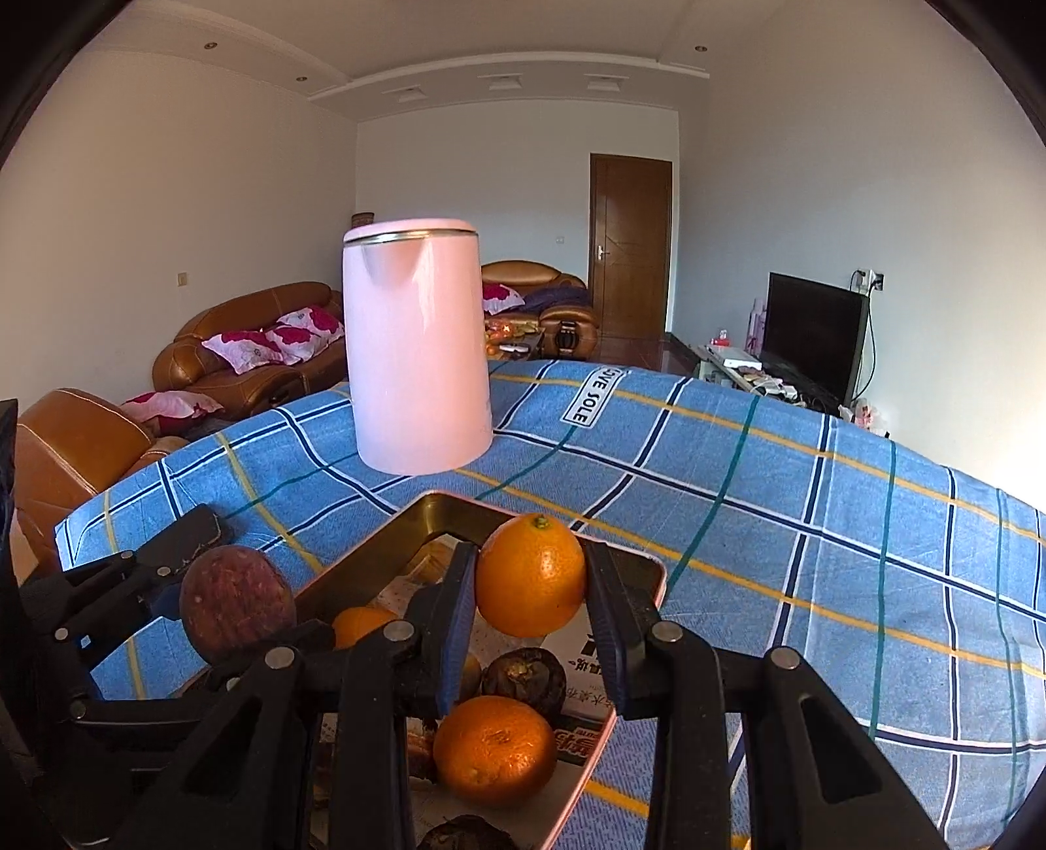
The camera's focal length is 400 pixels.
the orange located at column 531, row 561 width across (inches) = 1.2
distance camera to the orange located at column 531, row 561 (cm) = 10.2
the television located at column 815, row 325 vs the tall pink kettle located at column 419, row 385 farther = television
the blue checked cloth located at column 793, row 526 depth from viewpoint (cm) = 25.9
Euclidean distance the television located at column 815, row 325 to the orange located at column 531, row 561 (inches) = 70.7
